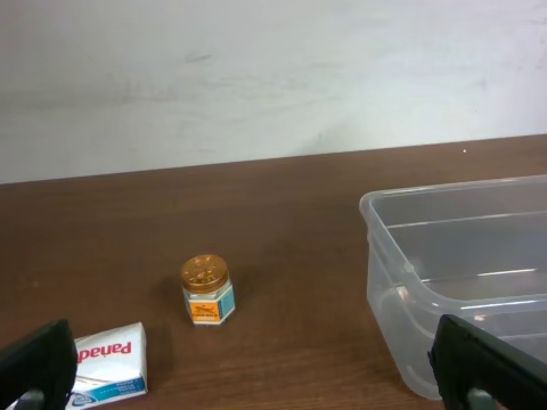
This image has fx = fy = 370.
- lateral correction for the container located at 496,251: right
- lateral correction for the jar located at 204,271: left
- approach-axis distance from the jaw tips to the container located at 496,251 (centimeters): 20.4
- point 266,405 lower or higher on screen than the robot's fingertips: lower
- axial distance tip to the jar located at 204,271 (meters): 0.174
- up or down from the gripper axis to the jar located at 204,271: down
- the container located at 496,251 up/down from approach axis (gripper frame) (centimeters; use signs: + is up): -10.7
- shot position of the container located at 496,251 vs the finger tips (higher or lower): higher
